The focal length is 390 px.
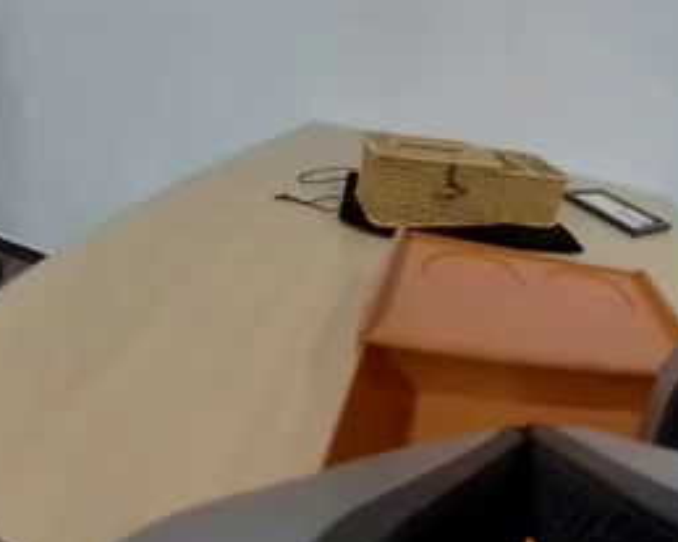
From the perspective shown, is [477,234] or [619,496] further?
[477,234]

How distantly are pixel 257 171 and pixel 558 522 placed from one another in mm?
673

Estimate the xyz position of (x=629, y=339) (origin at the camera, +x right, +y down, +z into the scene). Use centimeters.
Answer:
(20.7, 5.6, 23.5)

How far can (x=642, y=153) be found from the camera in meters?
0.775

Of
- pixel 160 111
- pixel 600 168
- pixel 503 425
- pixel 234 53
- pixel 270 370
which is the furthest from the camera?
pixel 160 111

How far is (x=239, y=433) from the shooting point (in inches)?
10.61

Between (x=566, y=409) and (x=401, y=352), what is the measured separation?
5.33 inches

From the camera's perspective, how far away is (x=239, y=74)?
41.58 inches

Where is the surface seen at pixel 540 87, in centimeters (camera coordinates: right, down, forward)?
(45.5, -45.1, 80.1)

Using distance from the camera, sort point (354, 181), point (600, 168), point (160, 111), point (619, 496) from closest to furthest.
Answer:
point (619, 496) → point (354, 181) → point (600, 168) → point (160, 111)

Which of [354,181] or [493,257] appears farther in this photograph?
[354,181]

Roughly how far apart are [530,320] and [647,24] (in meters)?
0.915

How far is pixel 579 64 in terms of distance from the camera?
737 mm

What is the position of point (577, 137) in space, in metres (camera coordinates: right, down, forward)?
(0.573, -0.343, 0.824)

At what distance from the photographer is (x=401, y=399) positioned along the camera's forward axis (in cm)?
27.4

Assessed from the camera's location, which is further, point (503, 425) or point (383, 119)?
point (383, 119)

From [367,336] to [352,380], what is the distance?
3.0 centimetres

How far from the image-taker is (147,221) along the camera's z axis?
0.513 meters

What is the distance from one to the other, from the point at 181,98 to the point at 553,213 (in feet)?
3.545

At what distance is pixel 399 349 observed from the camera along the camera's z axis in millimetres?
246

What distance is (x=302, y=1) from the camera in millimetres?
908

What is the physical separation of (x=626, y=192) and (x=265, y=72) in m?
0.996

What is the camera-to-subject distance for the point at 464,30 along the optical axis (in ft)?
2.635
